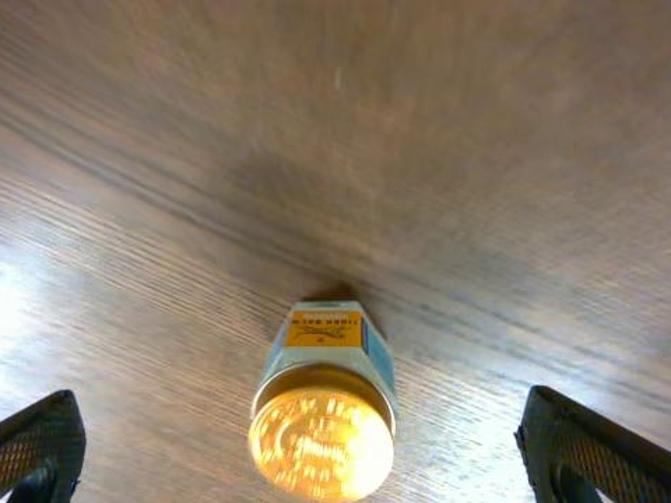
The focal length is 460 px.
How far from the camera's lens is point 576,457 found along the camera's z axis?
0.079 meters

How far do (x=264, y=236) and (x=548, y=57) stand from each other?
10.2 cm

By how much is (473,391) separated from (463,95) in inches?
4.17

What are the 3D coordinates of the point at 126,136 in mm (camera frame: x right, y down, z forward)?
(-70, -38, 146)

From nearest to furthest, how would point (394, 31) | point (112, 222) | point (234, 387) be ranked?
1. point (394, 31)
2. point (112, 222)
3. point (234, 387)

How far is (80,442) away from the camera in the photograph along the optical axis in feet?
0.302

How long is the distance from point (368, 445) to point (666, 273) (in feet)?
0.373

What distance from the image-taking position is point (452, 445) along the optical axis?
0.595 ft

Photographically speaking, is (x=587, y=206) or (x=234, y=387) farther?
(x=234, y=387)

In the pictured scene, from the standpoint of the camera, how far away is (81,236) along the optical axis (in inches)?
6.28

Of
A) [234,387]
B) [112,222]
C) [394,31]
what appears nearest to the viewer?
[394,31]

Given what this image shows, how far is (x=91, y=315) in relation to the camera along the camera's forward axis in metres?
0.170

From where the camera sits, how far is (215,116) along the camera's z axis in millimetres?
143

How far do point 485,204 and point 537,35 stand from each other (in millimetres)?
50

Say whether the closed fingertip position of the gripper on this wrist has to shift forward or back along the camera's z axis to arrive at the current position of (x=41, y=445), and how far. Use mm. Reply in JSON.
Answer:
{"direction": "back", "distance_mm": 18}

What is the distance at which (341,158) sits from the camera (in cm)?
14.6

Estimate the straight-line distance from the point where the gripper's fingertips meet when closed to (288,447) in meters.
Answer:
0.031

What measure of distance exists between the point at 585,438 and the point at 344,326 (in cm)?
7.6

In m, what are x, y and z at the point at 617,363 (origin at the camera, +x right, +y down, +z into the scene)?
(0.099, 0.040, 0.166)

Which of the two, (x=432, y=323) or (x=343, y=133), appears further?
(x=432, y=323)

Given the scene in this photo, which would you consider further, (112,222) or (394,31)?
(112,222)

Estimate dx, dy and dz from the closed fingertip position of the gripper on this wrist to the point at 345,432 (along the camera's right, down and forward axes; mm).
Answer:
(10, 12, 21)

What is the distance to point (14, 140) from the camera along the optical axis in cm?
14.9

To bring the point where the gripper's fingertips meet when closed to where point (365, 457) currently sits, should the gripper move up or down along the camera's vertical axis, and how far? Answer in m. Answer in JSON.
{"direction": "down", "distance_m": 0.020}

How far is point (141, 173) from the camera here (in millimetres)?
151

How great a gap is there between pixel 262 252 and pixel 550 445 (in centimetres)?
10.3

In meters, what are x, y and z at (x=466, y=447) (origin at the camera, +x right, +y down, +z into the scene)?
(0.051, 0.078, 0.182)
